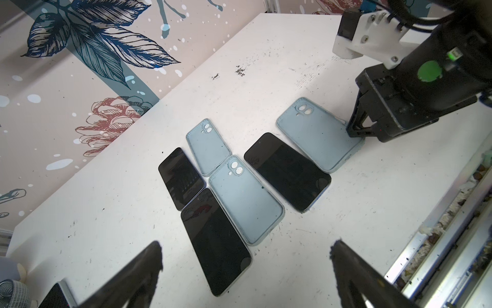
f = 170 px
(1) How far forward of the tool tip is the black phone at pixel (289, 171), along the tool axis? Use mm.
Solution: 179 mm
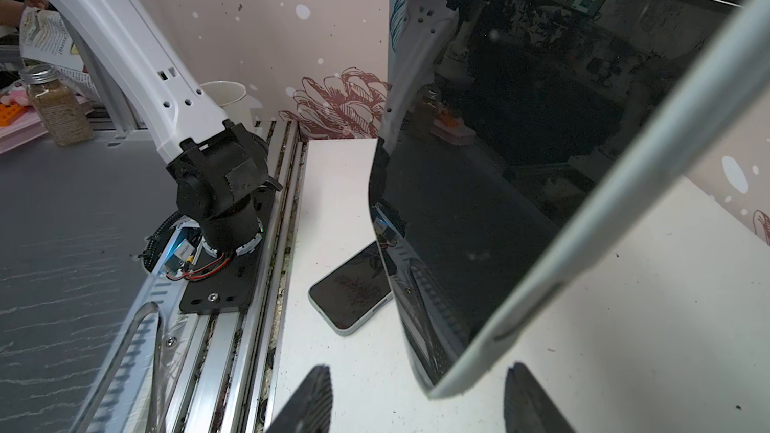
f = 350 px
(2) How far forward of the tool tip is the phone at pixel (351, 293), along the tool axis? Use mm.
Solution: 243 mm
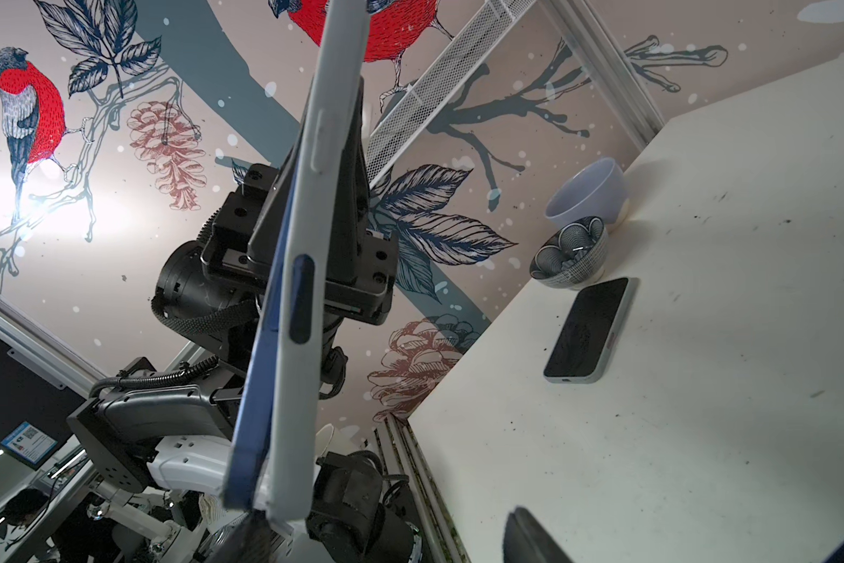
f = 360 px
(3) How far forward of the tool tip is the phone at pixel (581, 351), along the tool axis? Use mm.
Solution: 306 mm
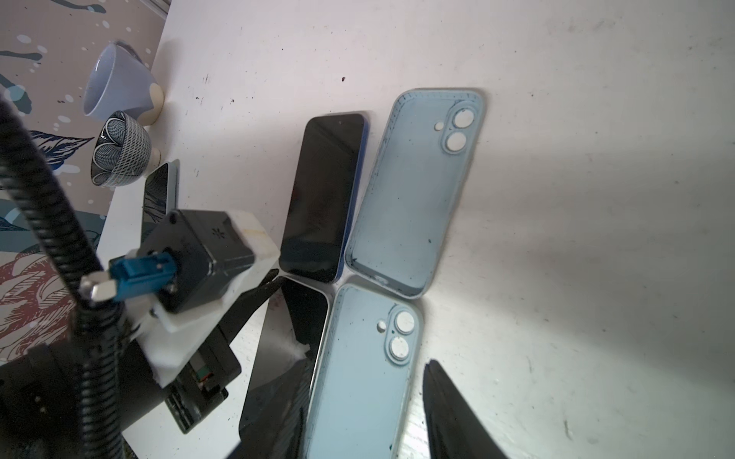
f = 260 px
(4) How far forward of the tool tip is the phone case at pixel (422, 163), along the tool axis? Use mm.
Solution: 145 mm
